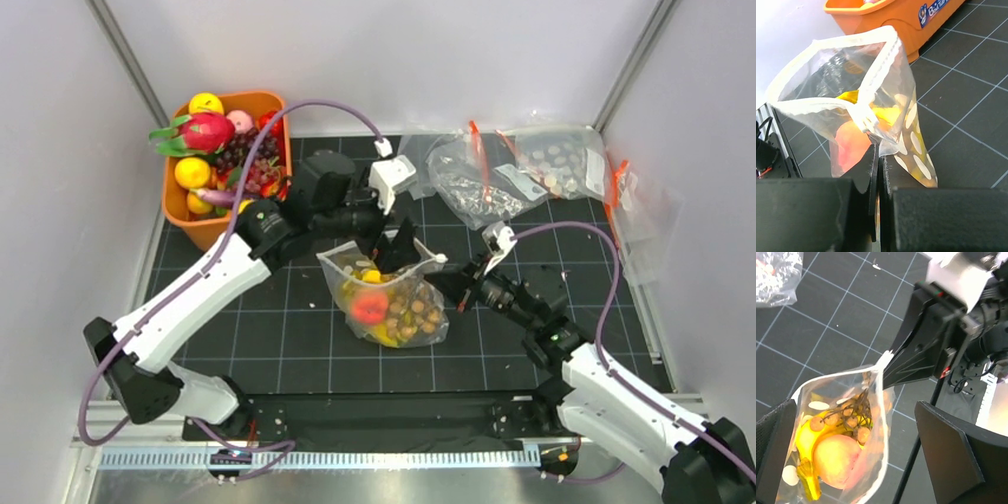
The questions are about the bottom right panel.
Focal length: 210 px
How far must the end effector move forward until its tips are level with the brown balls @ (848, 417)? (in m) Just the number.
0.075
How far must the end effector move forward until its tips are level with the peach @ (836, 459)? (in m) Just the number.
0.016
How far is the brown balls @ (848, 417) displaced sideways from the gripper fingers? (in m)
left: 0.012
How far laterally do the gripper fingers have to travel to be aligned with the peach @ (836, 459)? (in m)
left: 0.030
